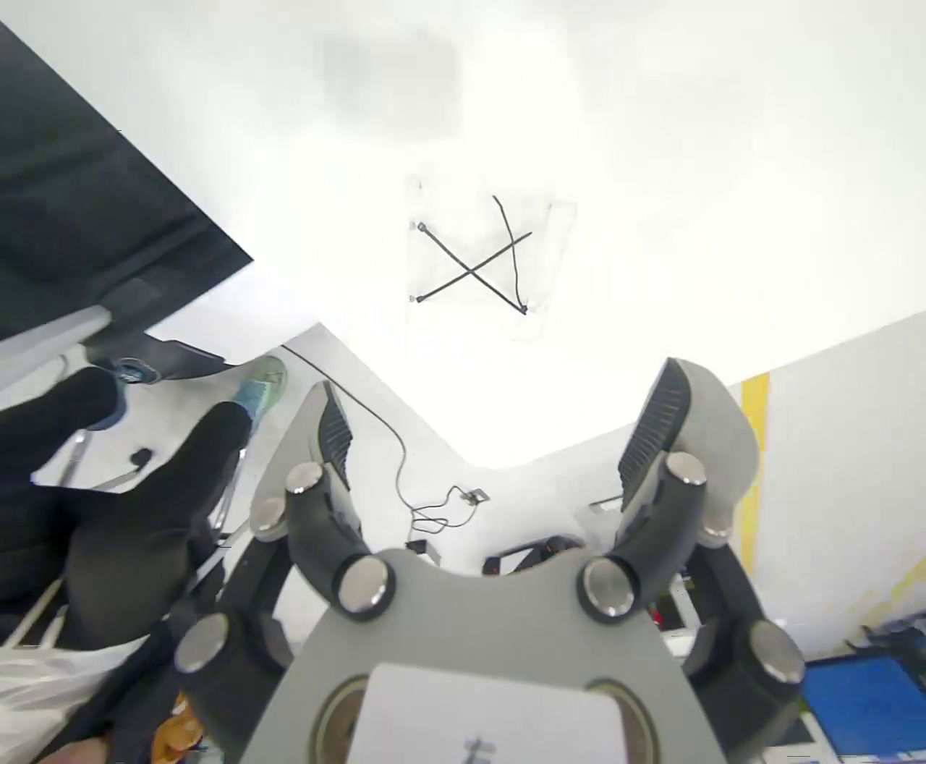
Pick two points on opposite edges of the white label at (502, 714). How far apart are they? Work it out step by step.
True size ≈ 3.7 cm
Edge pixels: (360, 714), (619, 714)
Size in the image = 619 − 360 = 259 px
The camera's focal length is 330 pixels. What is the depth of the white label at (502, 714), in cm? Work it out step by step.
Depth = focal length × true size / size in the image = 330 × 3.7 / 259 = 4.7 cm
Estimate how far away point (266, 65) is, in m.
0.167
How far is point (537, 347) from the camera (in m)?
0.283
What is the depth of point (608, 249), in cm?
23.5
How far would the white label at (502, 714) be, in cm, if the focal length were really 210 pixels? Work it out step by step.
Depth = focal length × true size / size in the image = 210 × 3.7 / 259 = 3.0 cm
